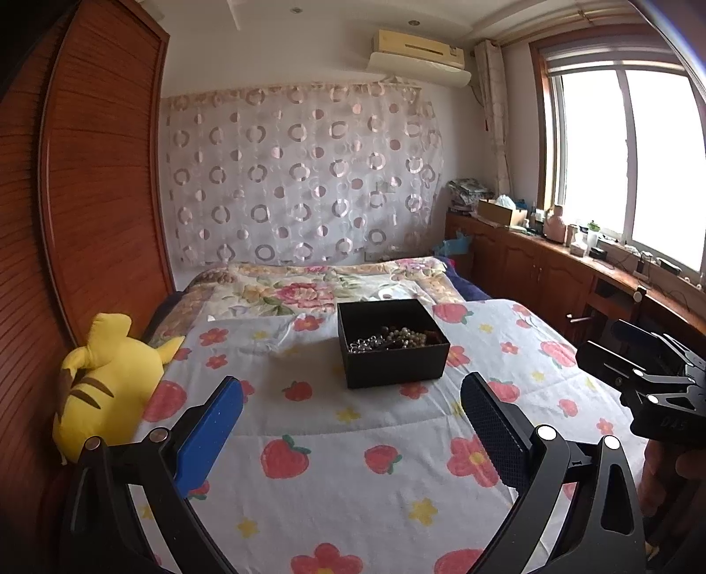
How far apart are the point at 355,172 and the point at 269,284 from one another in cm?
123.6

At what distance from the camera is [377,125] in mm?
1838

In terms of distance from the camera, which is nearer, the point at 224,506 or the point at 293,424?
the point at 224,506

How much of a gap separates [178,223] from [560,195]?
120.19 inches

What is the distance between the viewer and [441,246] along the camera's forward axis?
76.63 inches

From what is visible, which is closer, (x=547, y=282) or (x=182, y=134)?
(x=547, y=282)

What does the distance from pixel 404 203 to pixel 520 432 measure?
7.473ft

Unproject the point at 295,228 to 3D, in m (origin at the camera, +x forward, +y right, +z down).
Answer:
(2.086, -0.454, -0.569)

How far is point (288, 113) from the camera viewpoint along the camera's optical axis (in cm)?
167.9

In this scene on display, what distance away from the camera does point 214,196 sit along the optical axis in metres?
1.825

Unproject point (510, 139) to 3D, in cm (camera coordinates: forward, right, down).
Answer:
(170.9, 133.8, -135.6)

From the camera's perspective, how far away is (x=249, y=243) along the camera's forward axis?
2058 millimetres

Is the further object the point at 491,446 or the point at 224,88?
the point at 224,88

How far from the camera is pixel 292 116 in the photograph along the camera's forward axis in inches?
66.71

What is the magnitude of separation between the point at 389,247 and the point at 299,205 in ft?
2.742

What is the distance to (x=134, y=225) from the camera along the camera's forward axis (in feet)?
2.659

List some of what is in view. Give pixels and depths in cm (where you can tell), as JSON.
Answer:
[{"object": "black open box", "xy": [392, 348]}, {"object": "floral quilt", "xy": [308, 287], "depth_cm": 127.9}, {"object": "yellow plush toy", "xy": [105, 389]}, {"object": "wooden wardrobe", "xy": [88, 176]}]

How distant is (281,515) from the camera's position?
0.173 m
